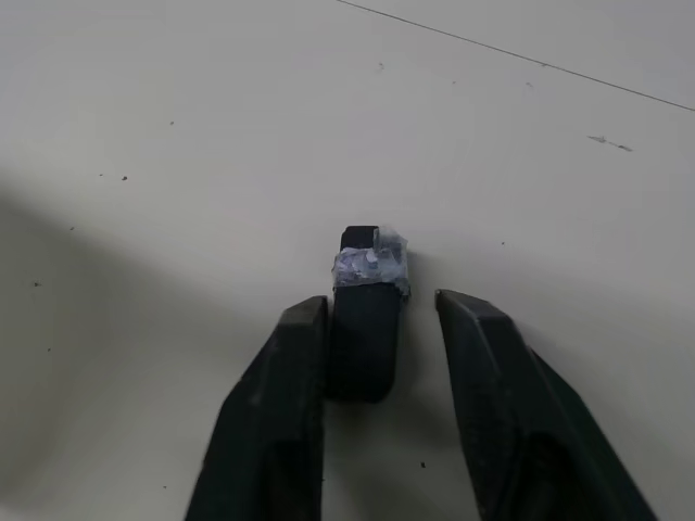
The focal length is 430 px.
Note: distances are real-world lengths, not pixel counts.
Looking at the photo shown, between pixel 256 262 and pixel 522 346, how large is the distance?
7.3 centimetres

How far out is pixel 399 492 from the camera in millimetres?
89

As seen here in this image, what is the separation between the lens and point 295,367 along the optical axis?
0.068 metres

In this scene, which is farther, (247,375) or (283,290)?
(283,290)

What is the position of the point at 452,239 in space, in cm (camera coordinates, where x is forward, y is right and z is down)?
(11.8, 3.0, -0.6)

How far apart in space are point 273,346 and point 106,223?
0.266ft

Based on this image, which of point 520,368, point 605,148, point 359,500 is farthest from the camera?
point 605,148

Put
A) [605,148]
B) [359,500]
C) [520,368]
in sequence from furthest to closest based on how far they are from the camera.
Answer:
[605,148], [359,500], [520,368]

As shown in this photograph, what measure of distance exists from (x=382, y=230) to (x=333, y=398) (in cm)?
3.9

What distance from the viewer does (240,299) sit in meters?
0.114

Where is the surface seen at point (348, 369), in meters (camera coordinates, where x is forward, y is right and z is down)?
(0.090, 0.001, 0.023)

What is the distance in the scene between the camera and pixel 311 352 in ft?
0.234

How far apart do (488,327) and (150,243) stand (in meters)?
0.094

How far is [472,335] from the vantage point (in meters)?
0.076

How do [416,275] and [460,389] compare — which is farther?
[416,275]

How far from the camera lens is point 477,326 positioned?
75 mm

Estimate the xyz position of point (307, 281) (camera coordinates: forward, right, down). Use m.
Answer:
(0.115, -0.009, 0.005)

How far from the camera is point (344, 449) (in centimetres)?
9.4

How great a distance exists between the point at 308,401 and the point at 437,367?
47mm

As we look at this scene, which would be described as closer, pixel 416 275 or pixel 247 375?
pixel 247 375

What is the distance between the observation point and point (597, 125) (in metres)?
0.140

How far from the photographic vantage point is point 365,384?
3.50 inches
